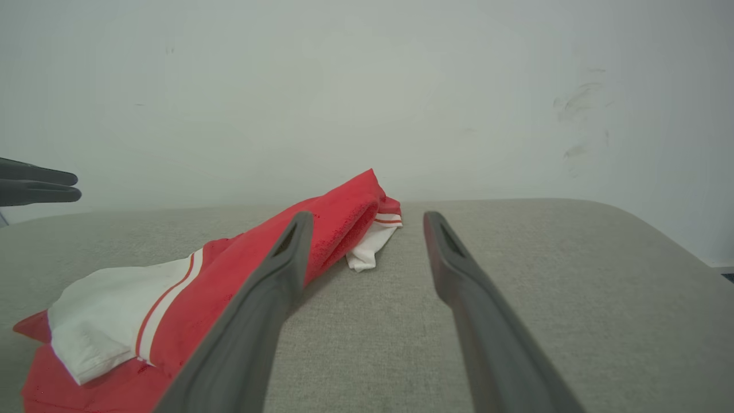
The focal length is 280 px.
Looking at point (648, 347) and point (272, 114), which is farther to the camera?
point (272, 114)

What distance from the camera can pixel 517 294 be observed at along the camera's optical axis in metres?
0.244

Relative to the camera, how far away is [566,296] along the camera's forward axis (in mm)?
240

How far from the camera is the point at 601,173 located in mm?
537

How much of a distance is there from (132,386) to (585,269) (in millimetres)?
390

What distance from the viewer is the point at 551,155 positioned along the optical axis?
0.529 meters

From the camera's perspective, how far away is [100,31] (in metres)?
0.488

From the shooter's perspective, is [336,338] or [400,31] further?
[400,31]

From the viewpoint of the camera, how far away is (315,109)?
524 mm

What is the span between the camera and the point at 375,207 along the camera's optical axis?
0.302m

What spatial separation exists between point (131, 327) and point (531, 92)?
2.027 ft

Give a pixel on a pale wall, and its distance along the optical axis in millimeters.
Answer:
[344,86], 503 millimeters

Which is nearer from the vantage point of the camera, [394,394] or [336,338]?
[394,394]

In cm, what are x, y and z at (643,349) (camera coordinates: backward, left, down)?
(-19.1, -20.3, 10.7)

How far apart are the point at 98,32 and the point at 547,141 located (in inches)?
34.12

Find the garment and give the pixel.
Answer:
(252, 258)

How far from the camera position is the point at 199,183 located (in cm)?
61.0

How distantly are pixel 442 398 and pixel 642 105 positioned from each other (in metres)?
0.624

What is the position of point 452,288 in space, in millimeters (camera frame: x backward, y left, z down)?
(-78, -24, 24)
